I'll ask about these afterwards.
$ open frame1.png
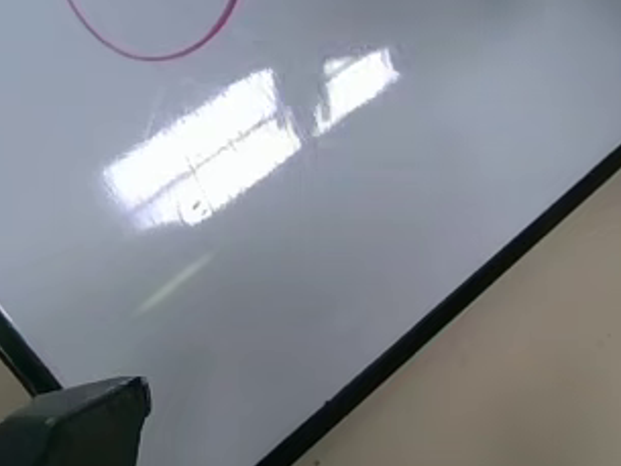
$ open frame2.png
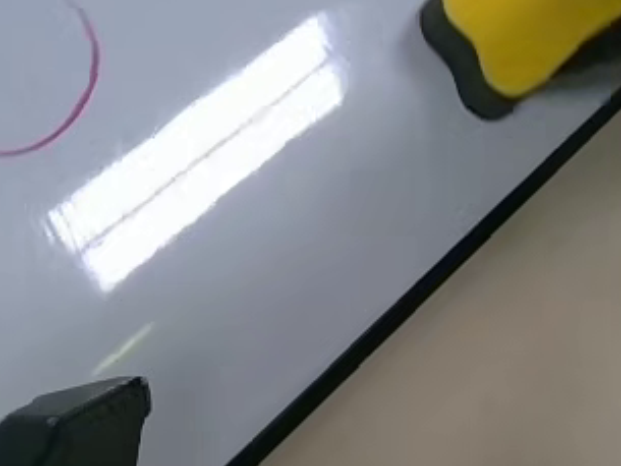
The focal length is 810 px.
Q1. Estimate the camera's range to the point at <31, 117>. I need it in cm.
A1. 17.2

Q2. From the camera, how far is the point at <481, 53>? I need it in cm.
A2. 20.5

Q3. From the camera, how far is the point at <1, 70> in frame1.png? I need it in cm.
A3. 15.4

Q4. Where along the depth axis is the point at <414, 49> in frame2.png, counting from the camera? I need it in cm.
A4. 21.1

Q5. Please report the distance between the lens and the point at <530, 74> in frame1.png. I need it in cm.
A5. 21.0

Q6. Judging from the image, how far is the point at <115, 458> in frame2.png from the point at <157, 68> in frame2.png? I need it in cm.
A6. 11.4

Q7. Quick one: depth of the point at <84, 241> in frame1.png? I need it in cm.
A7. 15.5

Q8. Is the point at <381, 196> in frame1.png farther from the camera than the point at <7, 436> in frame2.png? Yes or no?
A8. Yes

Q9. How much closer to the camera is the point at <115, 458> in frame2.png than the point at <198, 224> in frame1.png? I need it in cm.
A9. 7.6

